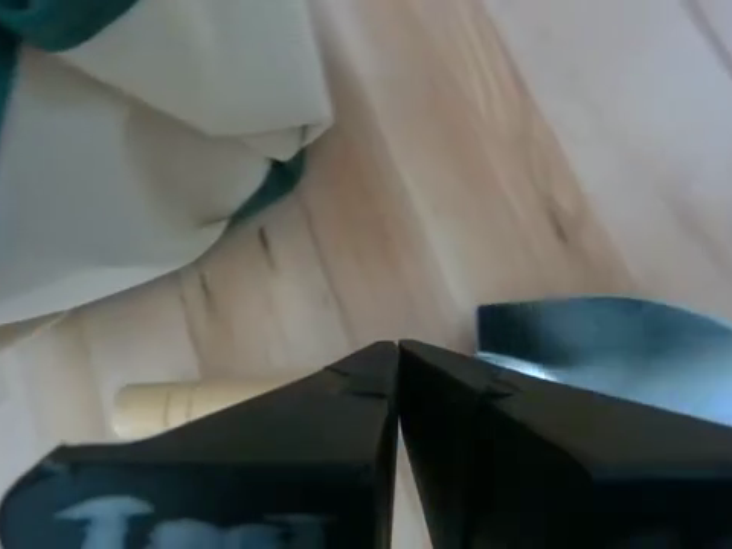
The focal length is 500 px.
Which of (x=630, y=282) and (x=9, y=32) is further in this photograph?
(x=630, y=282)

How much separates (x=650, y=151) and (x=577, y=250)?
0.03 metres

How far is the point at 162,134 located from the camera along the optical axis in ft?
0.36

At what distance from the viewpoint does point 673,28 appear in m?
0.14

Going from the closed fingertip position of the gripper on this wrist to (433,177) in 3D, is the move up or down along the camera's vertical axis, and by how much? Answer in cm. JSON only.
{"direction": "up", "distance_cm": 5.0}

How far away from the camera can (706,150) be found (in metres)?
0.13

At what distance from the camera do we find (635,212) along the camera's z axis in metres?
0.13

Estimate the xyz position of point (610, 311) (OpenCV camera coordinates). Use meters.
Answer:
(0.062, 0.010, 0.127)

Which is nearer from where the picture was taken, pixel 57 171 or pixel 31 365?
pixel 57 171

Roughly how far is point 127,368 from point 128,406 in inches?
0.53

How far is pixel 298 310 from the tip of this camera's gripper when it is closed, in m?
0.06

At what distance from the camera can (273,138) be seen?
140mm

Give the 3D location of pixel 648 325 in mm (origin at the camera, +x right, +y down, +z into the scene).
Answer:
(70, 13, 124)

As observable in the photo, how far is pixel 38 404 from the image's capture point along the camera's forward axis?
0.18 meters

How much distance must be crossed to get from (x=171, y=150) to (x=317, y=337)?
0.232ft

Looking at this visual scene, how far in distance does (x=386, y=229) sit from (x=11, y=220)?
3.84 inches

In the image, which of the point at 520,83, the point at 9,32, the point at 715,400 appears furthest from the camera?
the point at 520,83

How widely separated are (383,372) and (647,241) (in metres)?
0.09

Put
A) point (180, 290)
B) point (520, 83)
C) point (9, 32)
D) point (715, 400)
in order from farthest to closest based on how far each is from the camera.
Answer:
point (180, 290) → point (520, 83) → point (715, 400) → point (9, 32)

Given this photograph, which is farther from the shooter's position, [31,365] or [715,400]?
[31,365]

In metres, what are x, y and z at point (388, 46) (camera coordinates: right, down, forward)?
(0.007, -0.074, 0.162)

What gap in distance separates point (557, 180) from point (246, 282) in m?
0.10

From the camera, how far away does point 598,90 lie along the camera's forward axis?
0.14 m

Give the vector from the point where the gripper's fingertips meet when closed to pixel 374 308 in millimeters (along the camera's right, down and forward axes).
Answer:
(-5, -10, 41)

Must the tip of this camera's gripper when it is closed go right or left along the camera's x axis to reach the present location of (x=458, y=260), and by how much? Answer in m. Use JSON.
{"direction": "right", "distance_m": 0.020}

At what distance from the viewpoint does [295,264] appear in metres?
0.16

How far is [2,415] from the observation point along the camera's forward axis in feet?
0.62
